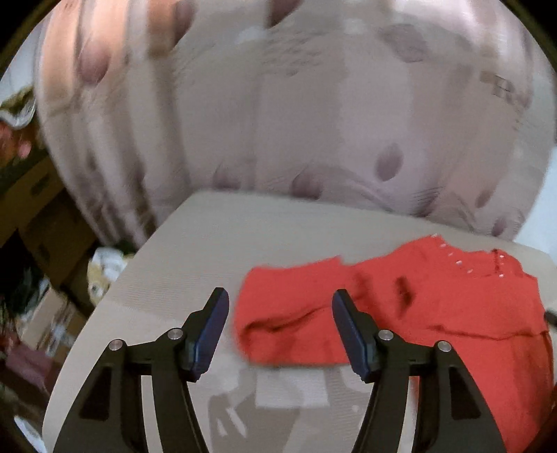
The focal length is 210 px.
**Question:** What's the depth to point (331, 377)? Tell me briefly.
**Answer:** It's about 167 millimetres away.

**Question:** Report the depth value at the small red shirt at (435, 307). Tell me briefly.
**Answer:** 210 millimetres.

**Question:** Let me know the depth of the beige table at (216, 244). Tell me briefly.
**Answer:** 308 millimetres.

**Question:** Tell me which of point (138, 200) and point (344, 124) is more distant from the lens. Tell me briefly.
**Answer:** It would be point (138, 200).

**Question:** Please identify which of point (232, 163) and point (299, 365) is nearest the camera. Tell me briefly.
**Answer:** Point (299, 365) is the nearer one.

